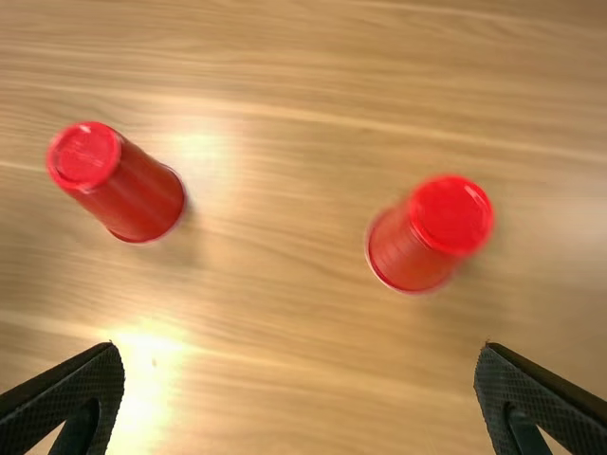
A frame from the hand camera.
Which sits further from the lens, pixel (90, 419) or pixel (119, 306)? It's pixel (119, 306).
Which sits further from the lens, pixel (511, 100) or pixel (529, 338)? It's pixel (511, 100).
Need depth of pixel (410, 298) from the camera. I'd estimate 366 millimetres.
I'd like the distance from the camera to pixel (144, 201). Approximately 343 millimetres.
